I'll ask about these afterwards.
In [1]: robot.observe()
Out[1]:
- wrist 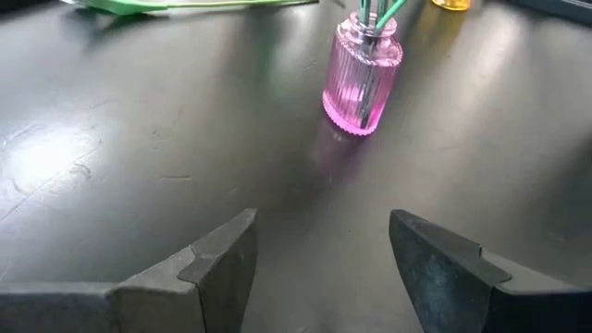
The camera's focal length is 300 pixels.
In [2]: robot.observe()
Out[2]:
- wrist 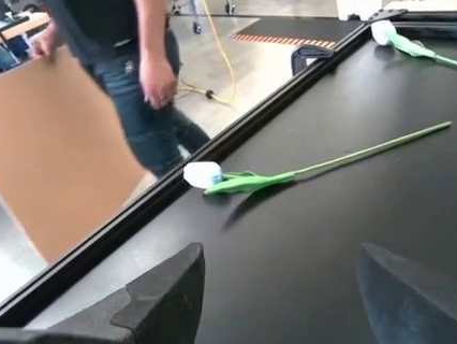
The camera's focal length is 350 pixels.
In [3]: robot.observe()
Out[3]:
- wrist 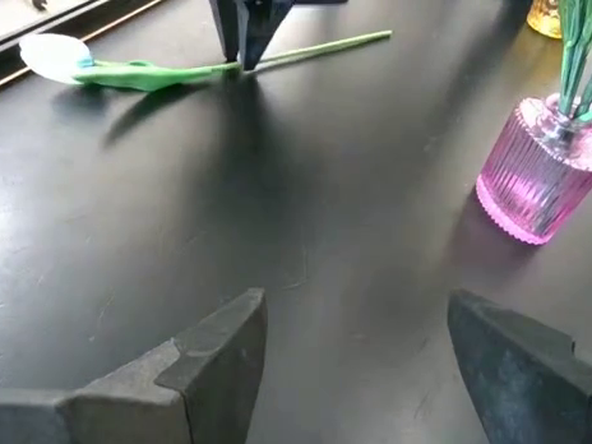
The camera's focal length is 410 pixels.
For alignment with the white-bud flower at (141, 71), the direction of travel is left.
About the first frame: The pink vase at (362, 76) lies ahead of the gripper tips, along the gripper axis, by 0.120 m.
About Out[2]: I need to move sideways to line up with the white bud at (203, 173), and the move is 0.070 m left.
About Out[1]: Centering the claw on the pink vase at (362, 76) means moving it 0.033 m right and 0.045 m up.
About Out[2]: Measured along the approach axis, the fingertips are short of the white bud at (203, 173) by 0.314 m.
